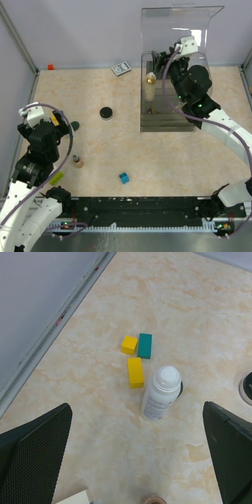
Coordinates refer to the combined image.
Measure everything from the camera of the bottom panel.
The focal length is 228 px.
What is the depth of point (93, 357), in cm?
43.6
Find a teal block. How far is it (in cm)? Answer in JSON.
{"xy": [145, 345], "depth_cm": 43.7}
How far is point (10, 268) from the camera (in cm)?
35.9
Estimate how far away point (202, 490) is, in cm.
35.3
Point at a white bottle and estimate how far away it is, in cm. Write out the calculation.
Position in the image: (162, 393)
Edges: (147, 383), (172, 402)
Span in pixels = sqrt((172 - 147)**2 + (402 - 383)**2) = 31 px
Physical span ~ 4.0 cm
Distance = focal length * physical span / span in pixels = 228 * 4.0 / 31 = 29.4 cm
